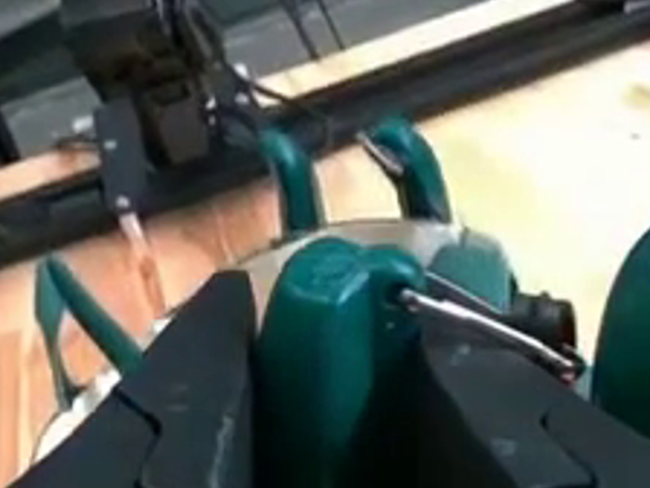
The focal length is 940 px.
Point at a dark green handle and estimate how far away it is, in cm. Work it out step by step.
Location: (407, 161)
Edge pixels: (387, 120), (435, 219)
Size in pixels = √((435 − 387)² + (219 − 120)²) = 110 px
Physical size ≈ 3.0 cm
Depth = focal length × physical size / size in pixels = 940 × 3.0 / 110 = 25.6 cm
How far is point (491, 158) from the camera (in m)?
0.579
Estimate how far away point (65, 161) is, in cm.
75.6
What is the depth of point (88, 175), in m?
0.684
